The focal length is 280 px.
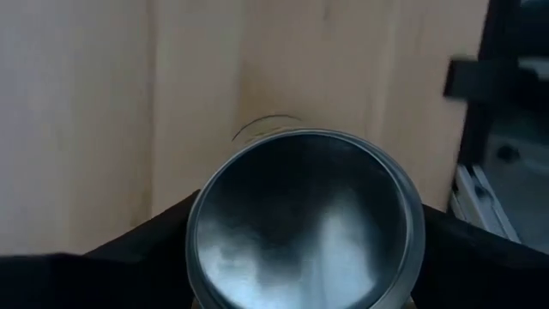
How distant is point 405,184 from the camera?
7.7 centimetres

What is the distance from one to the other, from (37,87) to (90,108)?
28 mm

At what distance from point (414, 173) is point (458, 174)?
0.030 metres

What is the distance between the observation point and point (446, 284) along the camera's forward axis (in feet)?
0.233

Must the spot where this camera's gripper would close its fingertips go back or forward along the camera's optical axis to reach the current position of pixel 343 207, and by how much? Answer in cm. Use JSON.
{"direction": "back", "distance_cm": 2.9}

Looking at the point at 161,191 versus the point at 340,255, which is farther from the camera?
the point at 161,191

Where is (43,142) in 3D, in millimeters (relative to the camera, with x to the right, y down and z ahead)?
(-133, -8, 157)

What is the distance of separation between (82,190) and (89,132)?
0.036m

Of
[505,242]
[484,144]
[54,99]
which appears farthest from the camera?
[484,144]

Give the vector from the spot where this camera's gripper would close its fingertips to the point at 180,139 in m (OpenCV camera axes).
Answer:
(-0.067, -0.030, 0.056)

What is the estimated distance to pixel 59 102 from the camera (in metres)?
0.154

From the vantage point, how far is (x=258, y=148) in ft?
0.245

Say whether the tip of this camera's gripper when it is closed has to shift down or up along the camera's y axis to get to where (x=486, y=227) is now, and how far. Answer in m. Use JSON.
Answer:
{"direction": "down", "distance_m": 0.024}

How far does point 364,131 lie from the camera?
0.179m

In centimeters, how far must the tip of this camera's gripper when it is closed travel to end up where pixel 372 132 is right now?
9.4

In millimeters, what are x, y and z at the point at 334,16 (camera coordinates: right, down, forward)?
(34, -83, 163)

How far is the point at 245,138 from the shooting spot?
164mm

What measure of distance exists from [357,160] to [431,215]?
28 mm

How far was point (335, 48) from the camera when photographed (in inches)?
6.55

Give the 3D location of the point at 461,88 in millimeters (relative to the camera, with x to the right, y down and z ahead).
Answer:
(117, -43, 174)

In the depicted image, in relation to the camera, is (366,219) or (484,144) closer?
(366,219)

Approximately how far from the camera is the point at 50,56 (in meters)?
0.149

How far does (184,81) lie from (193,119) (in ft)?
0.074

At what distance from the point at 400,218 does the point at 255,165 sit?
43 millimetres

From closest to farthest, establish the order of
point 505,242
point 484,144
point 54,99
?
point 505,242
point 54,99
point 484,144

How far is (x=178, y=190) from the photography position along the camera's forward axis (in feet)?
0.562

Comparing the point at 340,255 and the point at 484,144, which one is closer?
the point at 340,255
